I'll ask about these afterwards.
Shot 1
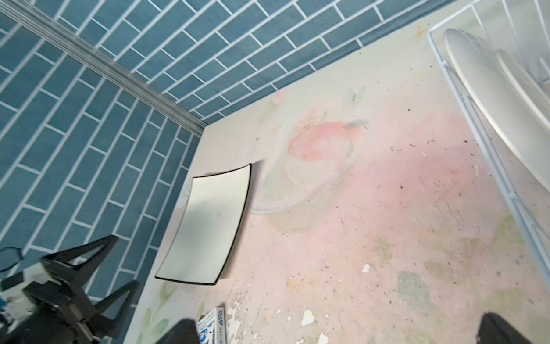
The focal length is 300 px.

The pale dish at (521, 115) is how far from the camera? The distance between the camera and the pale dish at (521, 115) comes out to 172 millimetres.
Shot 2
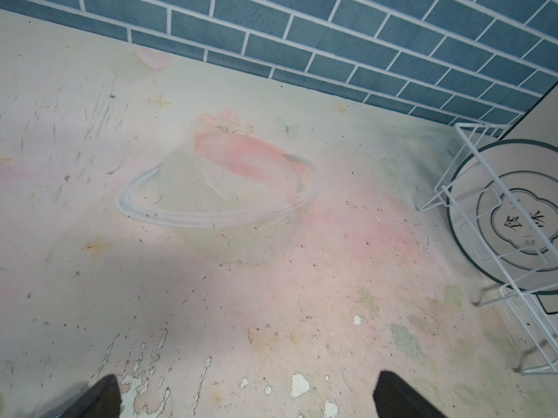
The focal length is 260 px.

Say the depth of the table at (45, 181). Seen from the camera, the table at (45, 181) lies at a depth of 246 millimetres.
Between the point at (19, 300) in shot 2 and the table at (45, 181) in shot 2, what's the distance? Straight-line distance, the point at (19, 300) in shot 2 to the table at (45, 181) in shot 2: 117 millimetres.
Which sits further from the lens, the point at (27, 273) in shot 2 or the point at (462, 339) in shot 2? In terms of distance to the camera, between the point at (462, 339) in shot 2 and the point at (27, 273) in shot 2 the larger belongs to the point at (462, 339) in shot 2.
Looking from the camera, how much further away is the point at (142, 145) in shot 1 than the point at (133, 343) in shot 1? From the viewpoint, the point at (142, 145) in shot 1 is farther than the point at (133, 343) in shot 1 by approximately 194 millimetres.
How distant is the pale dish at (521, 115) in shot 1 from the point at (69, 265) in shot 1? Taking depth into account, the point at (69, 265) in shot 1 and the pale dish at (521, 115) in shot 1 are 494 millimetres apart.
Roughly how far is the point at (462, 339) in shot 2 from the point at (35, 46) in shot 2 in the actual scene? Measured in 3D, the distance from the point at (462, 339) in shot 2 to the point at (35, 46) in shot 2 is 663 millimetres.
